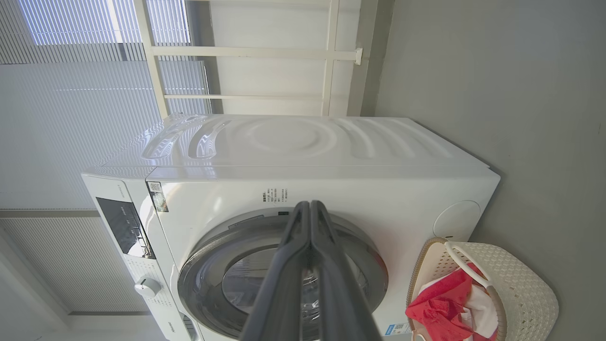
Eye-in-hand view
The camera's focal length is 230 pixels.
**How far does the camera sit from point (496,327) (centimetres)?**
About 35.9 centimetres

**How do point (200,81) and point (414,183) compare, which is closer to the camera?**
Point (414,183)

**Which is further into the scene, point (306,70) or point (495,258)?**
Point (306,70)

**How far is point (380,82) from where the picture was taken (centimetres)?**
About 93.3 centimetres

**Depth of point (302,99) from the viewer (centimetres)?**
About 104.4 centimetres

